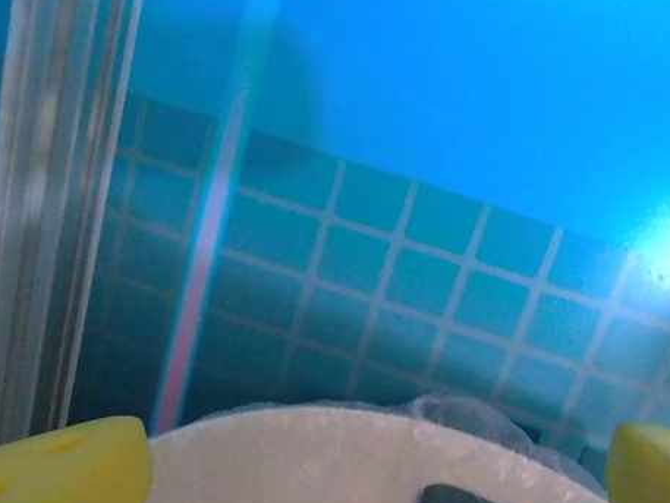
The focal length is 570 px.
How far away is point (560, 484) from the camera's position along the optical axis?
0.820 feet

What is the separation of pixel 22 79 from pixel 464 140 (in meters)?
0.208

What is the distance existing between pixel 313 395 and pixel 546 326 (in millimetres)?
131

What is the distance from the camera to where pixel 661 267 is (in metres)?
0.270

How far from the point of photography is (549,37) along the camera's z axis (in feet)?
0.842

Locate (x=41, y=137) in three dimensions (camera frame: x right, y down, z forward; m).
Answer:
(-0.141, -0.055, 0.281)

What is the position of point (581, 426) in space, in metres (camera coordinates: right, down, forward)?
(0.131, 0.092, 0.295)

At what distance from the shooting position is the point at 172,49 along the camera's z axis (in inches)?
11.45

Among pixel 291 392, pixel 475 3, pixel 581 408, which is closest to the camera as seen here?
pixel 475 3

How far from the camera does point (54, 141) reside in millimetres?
285

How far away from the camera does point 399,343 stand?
0.304 m

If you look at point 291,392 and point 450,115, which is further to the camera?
point 291,392

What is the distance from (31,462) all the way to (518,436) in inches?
9.73

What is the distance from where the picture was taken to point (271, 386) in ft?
1.059

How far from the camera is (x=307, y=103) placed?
0.285 metres

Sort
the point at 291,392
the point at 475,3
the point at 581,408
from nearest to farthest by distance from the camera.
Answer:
1. the point at 475,3
2. the point at 581,408
3. the point at 291,392

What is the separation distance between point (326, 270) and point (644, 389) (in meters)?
0.176

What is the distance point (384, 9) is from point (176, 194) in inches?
5.62

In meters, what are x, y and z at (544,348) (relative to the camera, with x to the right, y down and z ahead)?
(0.109, 0.050, 0.290)

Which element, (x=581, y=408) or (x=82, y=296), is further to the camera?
(x=82, y=296)

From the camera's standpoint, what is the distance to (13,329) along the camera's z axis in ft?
1.000

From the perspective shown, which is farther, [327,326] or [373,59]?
[327,326]

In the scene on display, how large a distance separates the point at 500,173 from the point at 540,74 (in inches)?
1.97
